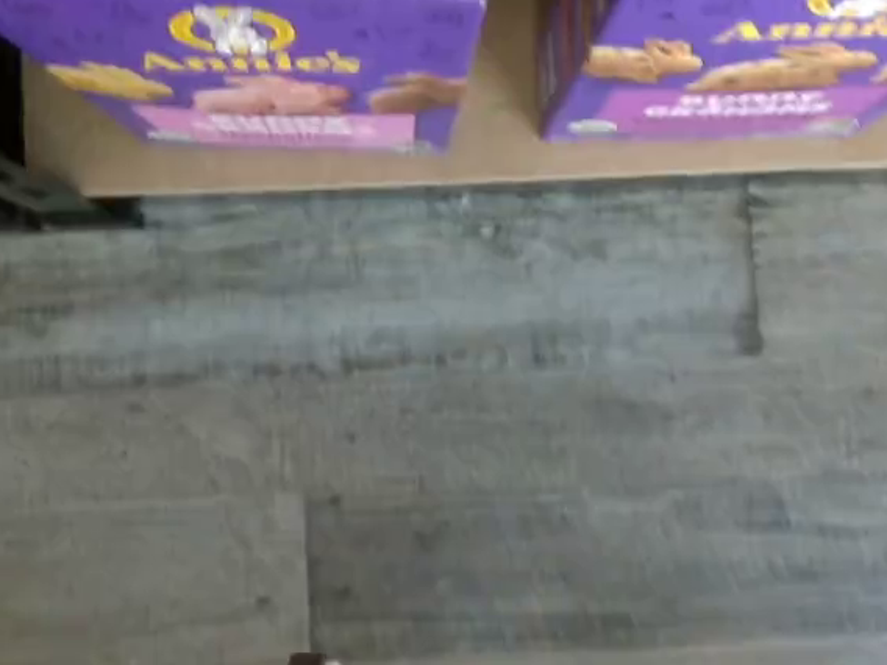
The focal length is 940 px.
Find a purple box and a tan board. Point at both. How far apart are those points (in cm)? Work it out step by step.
Purple box: pixel (267, 32), depth ≈ 26.0 cm
Tan board: pixel (72, 141), depth ≈ 43.0 cm
Difference in the image plane ≈ 11.3 cm
Depth difference = 43.0 - 26.0 = 17.0 cm
Straight-line distance = sqrt(difference in the image plane^2 + depth difference^2) = sqrt(11.3^2 + 17.0^2) = 20.4 cm
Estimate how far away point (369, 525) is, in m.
0.487
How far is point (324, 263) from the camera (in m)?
0.499
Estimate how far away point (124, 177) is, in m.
0.430
